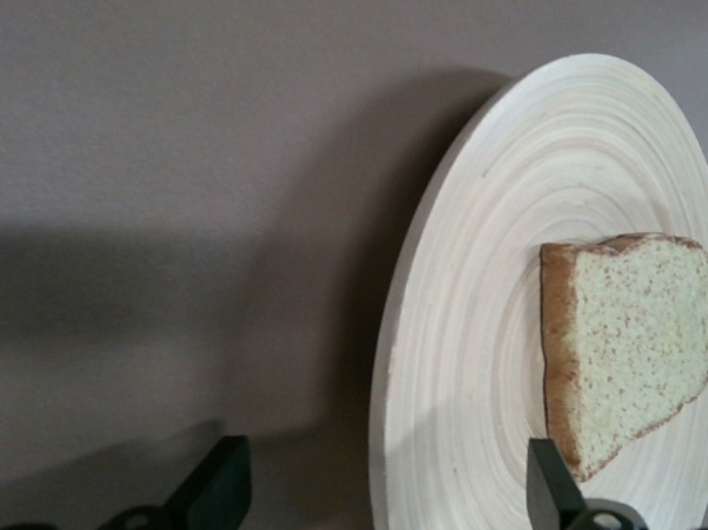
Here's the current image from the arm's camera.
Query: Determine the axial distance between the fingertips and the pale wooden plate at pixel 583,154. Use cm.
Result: It's 10.8 cm.
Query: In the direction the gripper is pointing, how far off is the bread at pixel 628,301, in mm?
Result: The bread at pixel 628,301 is 121 mm ahead.
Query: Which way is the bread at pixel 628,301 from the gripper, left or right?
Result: For the bread at pixel 628,301, it's right.
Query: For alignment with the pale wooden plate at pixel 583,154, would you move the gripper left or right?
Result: I'm going with right.
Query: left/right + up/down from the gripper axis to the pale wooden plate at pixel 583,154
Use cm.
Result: Move the gripper 9.0 cm to the right and 11.2 cm up.
